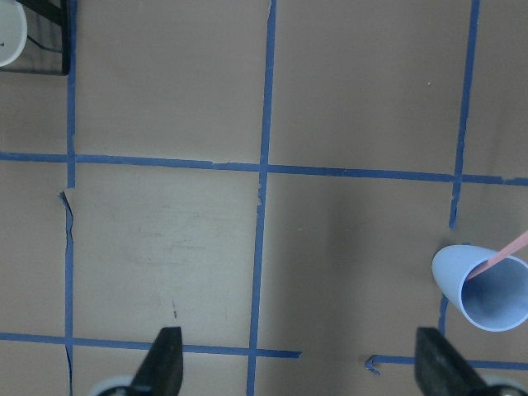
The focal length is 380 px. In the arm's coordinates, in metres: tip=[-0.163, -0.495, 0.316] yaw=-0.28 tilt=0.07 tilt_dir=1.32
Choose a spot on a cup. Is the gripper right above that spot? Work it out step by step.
Cup: pixel (492, 299)
Going straight down, the gripper lands at: (278, 234)
Offset right in the picture ≈ 0.243 m
Offset up in the picture ≈ -0.073 m
Picture right, in the arm's axes = (cos(yaw), sin(yaw)) = (cos(-0.28), sin(-0.28)) = (0.961, -0.276)
Picture up, in the arm's axes = (-sin(yaw), cos(yaw)) = (0.276, 0.961)
Move = offset right × picture right + offset up × picture up = 0.243 × (0.961, -0.276) + (-0.073) × (0.276, 0.961) = (0.213, -0.137) m
New position = tip + move = (-0.163, -0.495) + (0.213, -0.137) = (0.050, -0.632) m
Length of the move = √(0.213² + (-0.137)²) = 0.253 m
Lined up (within 0.02 m)? 0.253 ≥ 0.02, so no
